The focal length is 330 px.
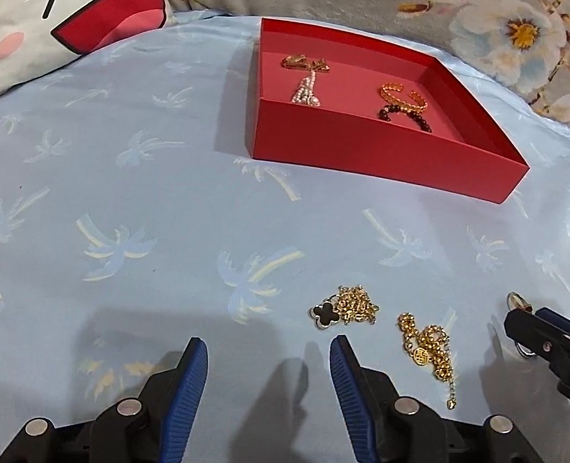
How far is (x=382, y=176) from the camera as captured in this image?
0.807ft

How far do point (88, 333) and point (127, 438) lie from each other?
0.09 meters

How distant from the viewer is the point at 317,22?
464mm

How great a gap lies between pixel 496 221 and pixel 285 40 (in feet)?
1.05

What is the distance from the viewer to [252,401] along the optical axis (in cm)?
12.3

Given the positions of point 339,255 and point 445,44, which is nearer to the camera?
point 339,255

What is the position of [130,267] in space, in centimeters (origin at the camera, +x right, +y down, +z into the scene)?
(-7.8, 1.7, 15.3)

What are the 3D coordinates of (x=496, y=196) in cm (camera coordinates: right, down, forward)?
(19.8, -3.6, 26.2)

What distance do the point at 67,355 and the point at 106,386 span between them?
0.080 ft

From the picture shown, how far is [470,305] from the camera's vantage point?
18.0 centimetres

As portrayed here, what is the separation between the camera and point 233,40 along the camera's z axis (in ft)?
1.24

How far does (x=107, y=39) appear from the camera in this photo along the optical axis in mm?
330

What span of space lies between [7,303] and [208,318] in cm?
11.0

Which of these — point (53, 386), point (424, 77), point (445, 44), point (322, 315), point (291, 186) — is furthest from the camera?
point (445, 44)

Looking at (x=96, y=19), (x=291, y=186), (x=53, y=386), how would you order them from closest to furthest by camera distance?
(x=53, y=386), (x=291, y=186), (x=96, y=19)

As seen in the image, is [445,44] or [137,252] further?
[445,44]

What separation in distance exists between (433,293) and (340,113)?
0.13m

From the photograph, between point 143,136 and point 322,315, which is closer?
point 322,315

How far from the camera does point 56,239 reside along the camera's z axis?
6.04 inches

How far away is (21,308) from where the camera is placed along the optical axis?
0.400 ft

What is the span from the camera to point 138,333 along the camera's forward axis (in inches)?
5.17

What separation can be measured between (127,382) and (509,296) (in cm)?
24.1

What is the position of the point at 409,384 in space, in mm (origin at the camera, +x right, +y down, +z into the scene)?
(62, 73, 140)
